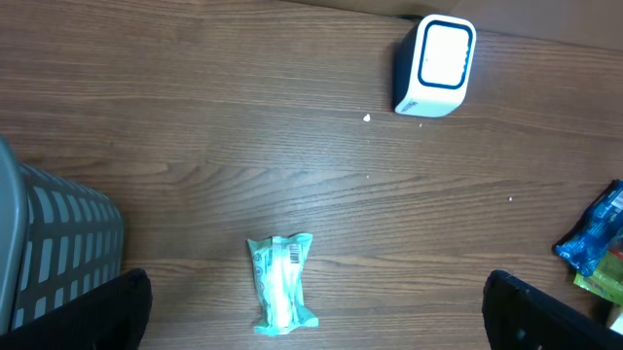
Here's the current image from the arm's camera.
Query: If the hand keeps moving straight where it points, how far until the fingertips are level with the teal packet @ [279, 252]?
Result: I'd say 248 mm.
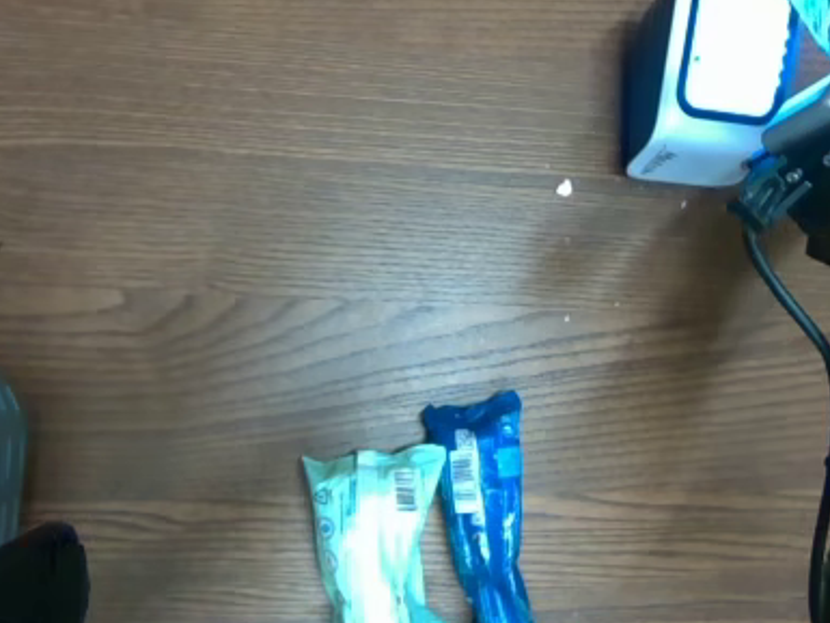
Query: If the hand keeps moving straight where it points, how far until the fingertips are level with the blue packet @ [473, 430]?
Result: I'd say 283 mm.
